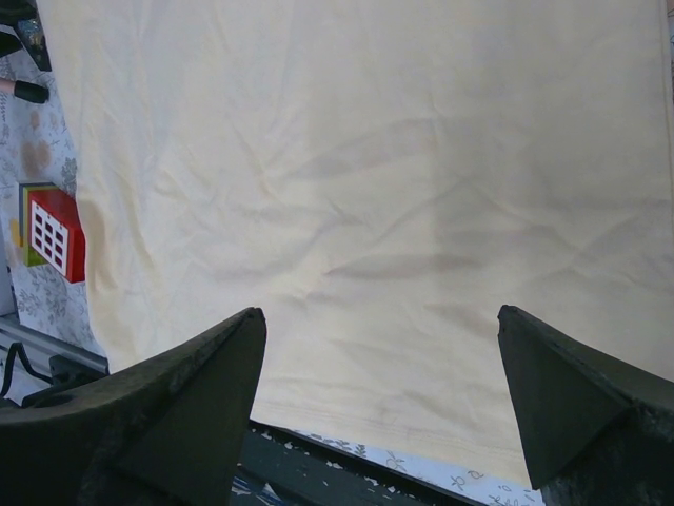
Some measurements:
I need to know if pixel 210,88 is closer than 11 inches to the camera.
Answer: No
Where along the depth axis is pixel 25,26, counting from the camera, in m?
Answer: Approx. 0.501 meters
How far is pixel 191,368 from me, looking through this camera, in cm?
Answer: Approx. 9.6 centimeters
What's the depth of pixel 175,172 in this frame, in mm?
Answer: Approx. 400 millimeters
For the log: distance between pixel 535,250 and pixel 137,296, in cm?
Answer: Approx. 39.1 centimeters
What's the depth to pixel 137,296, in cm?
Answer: Approx. 47.4 centimeters
